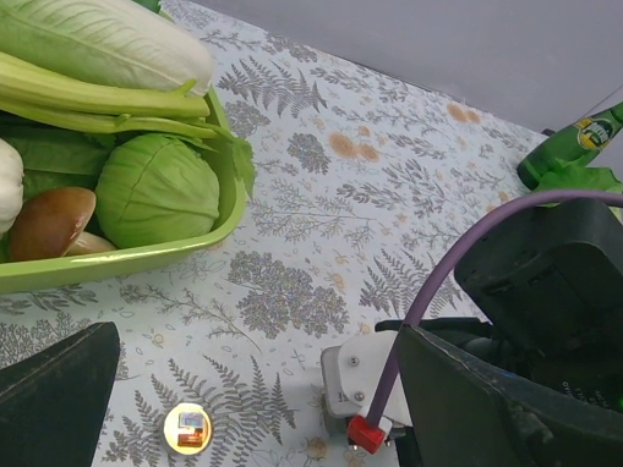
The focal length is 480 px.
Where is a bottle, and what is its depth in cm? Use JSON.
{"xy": [578, 143], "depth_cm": 68.6}
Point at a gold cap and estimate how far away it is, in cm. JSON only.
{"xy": [189, 424], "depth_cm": 35.2}
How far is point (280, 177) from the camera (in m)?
0.533
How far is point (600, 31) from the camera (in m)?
0.729
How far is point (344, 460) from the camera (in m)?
0.409
